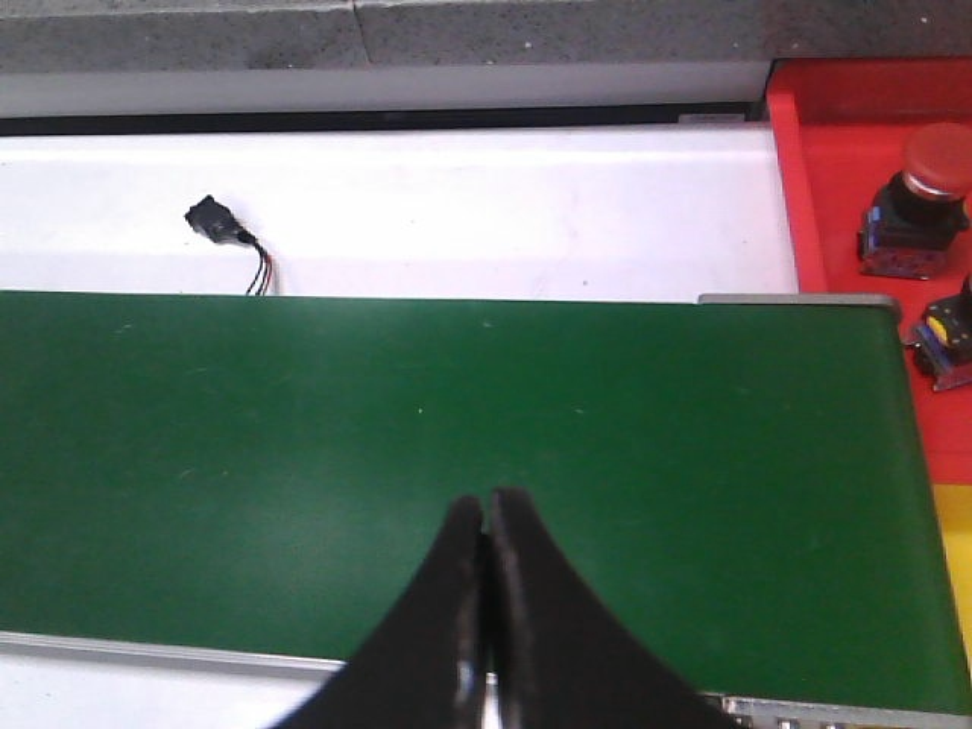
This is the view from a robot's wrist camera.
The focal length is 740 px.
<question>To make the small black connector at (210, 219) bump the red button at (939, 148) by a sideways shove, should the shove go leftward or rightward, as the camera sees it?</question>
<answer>Rightward</answer>
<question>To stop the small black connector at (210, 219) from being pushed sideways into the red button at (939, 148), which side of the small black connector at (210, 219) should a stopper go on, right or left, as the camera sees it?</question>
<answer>Right</answer>
